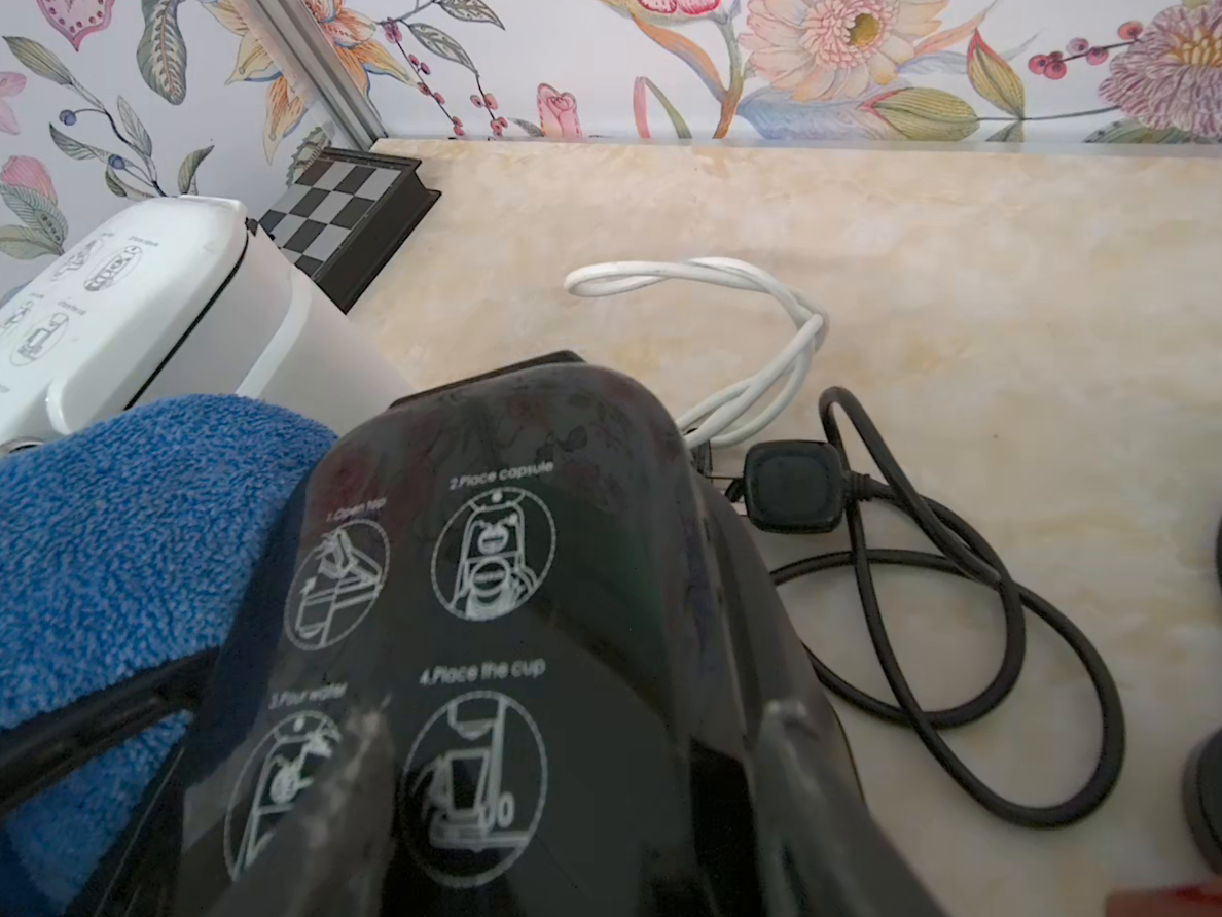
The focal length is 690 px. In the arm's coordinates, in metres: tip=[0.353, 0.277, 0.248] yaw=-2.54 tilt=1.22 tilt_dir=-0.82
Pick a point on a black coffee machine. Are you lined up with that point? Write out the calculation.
Black coffee machine: pixel (507, 785)
Where the gripper would land if lowered vertically: (575, 761)
Offset right in the picture ≈ -0.005 m
Offset up in the picture ≈ -0.004 m
Picture right, in the arm's axes = (cos(yaw), sin(yaw)) = (cos(-2.54), sin(-2.54)) = (-0.824, -0.566)
Picture up, in the arm's axes = (-sin(yaw), cos(yaw)) = (0.566, -0.824)
Move = offset right × picture right + offset up × picture up = -0.005 × (-0.824, -0.566) + (-0.004) × (0.566, -0.824) = (0.002, 0.006) m
New position = tip + move = (0.353, 0.277) + (0.002, 0.006) = (0.355, 0.283) m
Distance to move = √(0.002² + 0.006²) = 0.006 m
Lined up (within 0.02 m)? 0.006 < 0.02, so yes
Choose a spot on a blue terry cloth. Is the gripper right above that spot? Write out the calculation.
Blue terry cloth: pixel (103, 536)
Where the gripper would land if lowered vertically: (575, 761)
Offset right in the picture ≈ -0.094 m
Offset up in the picture ≈ 0.041 m
Picture right, in the arm's axes = (cos(yaw), sin(yaw)) = (cos(-2.54), sin(-2.54)) = (-0.824, -0.566)
Picture up, in the arm's axes = (-sin(yaw), cos(yaw)) = (0.566, -0.824)
Move = offset right × picture right + offset up × picture up = -0.094 × (-0.824, -0.566) + 0.041 × (0.566, -0.824) = (0.101, 0.019) m
New position = tip + move = (0.353, 0.277) + (0.101, 0.019) = (0.454, 0.296) m
Distance to move = √(0.101² + 0.019²) = 0.103 m
Lined up (within 0.02 m)? 0.103 ≥ 0.02, so no
